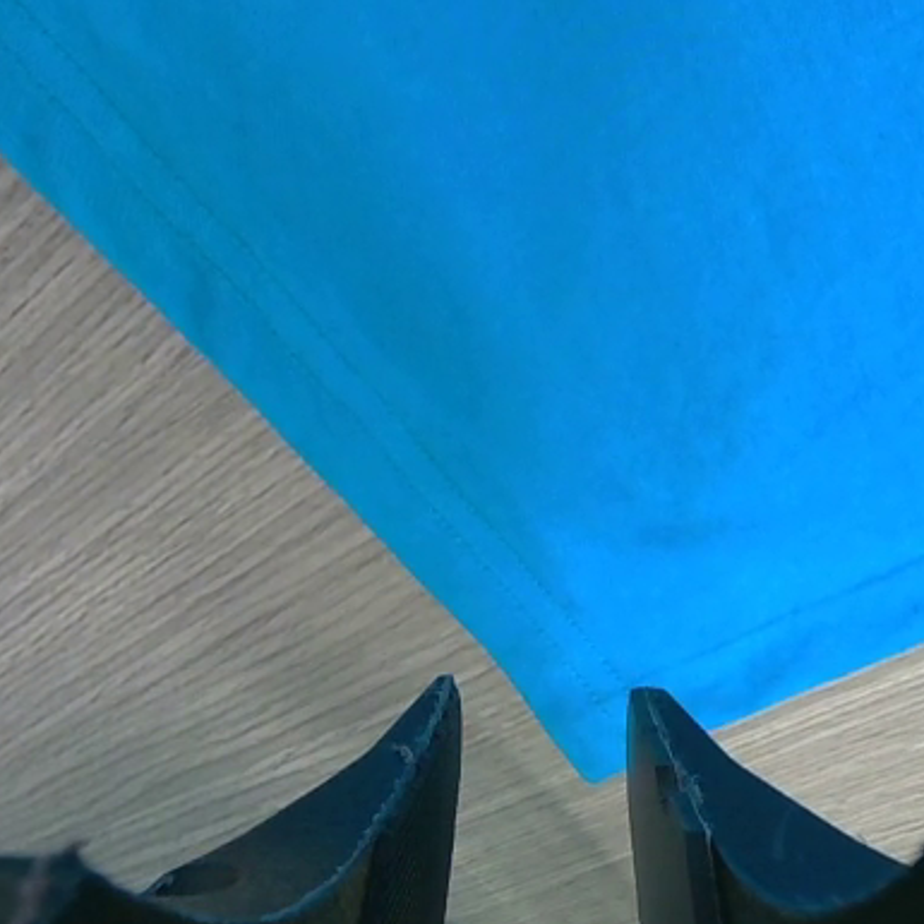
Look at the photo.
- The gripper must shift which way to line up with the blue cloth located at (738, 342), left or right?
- I'd say right.
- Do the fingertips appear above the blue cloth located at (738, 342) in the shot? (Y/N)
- N.
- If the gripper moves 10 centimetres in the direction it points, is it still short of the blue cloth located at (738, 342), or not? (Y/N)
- N.
